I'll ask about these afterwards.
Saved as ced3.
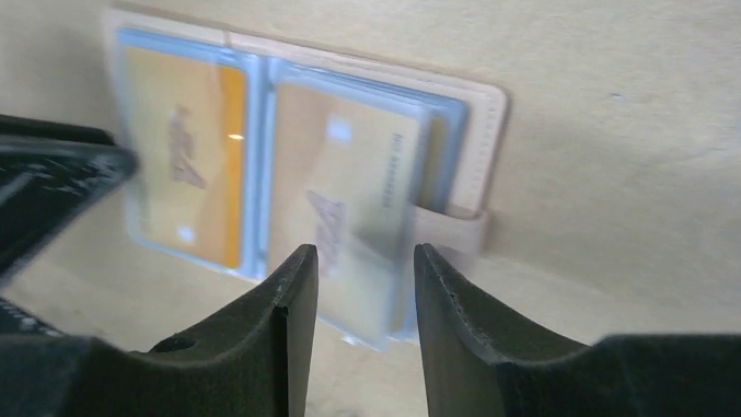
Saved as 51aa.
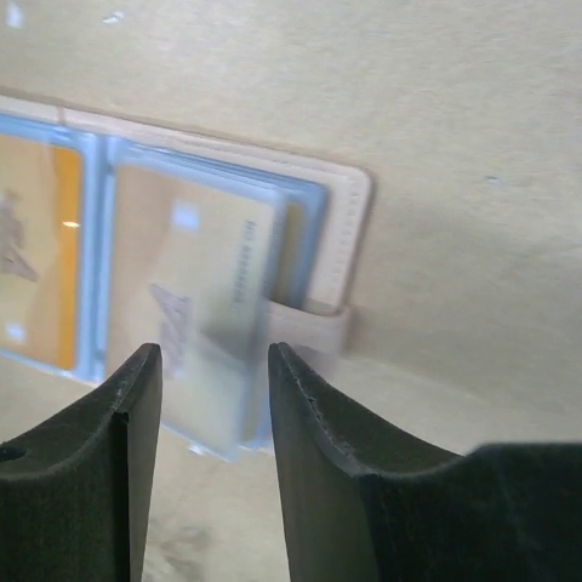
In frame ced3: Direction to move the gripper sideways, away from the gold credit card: right.
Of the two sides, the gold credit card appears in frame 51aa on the left.
